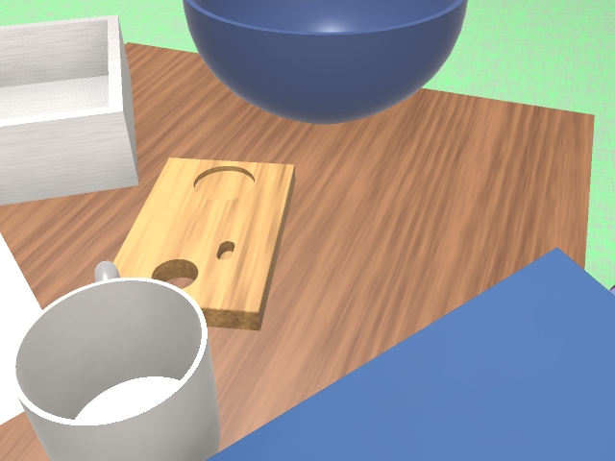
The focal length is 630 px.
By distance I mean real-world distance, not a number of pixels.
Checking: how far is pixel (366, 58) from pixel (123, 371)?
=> around 9.5 inches
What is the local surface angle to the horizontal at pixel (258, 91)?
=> around 63°
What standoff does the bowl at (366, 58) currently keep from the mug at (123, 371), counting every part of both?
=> around 7.0 inches
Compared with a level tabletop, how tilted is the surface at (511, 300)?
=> around 18°
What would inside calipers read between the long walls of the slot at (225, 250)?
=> around 0.4 inches
